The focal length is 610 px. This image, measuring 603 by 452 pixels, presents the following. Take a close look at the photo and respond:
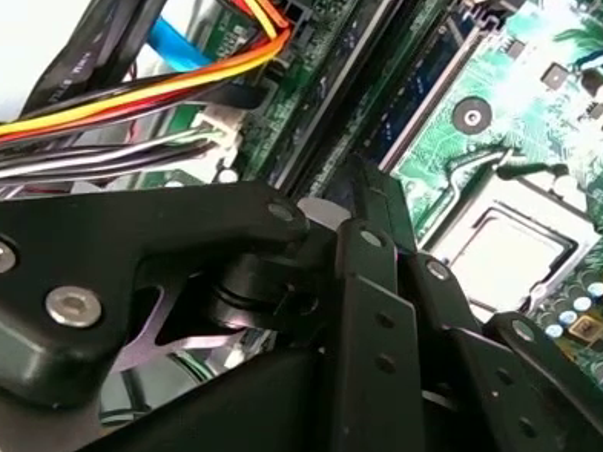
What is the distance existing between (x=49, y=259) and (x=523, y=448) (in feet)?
0.217

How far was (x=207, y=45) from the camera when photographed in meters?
0.182

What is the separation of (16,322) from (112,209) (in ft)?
0.096

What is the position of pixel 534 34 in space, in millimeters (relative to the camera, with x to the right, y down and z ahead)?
(66, -55, 171)

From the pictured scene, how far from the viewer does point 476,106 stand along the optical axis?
18.3cm

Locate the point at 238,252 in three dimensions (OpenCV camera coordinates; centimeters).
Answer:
(-1.1, 0.5, 10.8)

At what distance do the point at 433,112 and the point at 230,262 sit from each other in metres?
0.101

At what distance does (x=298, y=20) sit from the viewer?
15.2cm

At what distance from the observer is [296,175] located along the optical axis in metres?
0.193

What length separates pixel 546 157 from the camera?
19.1cm

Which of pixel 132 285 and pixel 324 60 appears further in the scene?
pixel 324 60

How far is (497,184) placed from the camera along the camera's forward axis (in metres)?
0.191

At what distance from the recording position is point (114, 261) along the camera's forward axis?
0.083 meters

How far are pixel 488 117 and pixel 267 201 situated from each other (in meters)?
0.098

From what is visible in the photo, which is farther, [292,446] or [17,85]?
[17,85]

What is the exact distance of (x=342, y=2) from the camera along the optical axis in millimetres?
169

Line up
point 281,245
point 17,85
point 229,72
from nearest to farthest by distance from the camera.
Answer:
point 281,245 < point 229,72 < point 17,85

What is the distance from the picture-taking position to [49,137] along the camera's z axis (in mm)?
140

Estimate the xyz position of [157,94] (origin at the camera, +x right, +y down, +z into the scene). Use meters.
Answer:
(-0.032, -0.030, 0.138)

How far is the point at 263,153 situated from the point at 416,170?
50 mm

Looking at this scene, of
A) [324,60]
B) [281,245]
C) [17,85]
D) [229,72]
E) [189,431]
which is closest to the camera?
[189,431]

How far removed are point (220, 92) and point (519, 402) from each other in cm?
9.8

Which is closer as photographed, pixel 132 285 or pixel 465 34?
pixel 132 285
